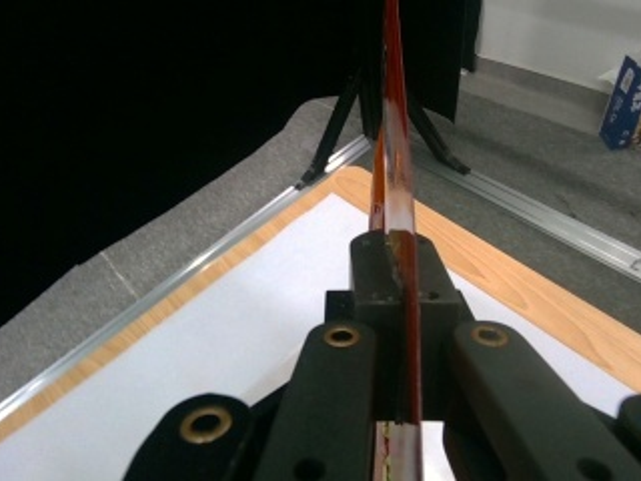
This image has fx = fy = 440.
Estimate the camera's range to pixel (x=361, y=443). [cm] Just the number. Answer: 5.1
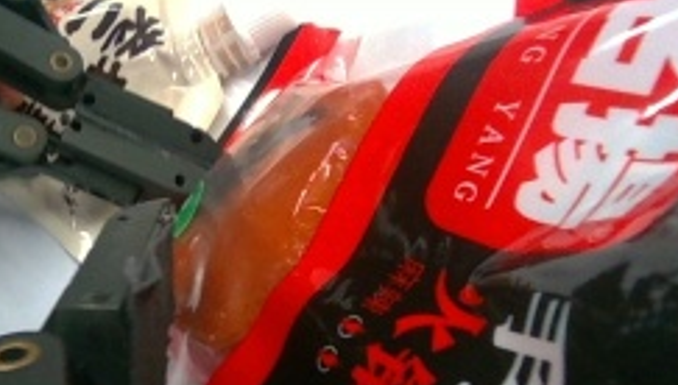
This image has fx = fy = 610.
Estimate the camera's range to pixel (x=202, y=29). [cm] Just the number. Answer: 17.5
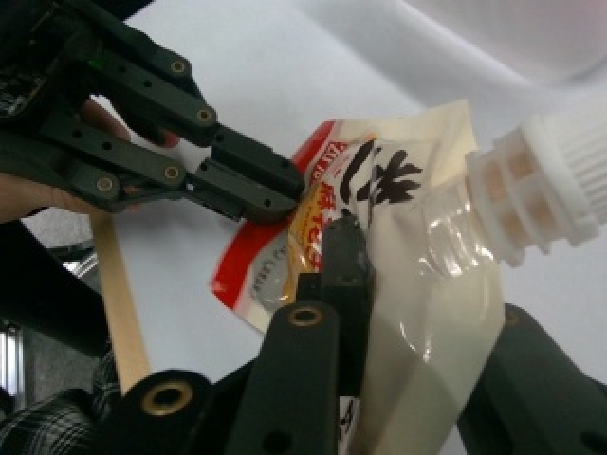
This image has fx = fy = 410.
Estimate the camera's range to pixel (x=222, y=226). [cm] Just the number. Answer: 20.8
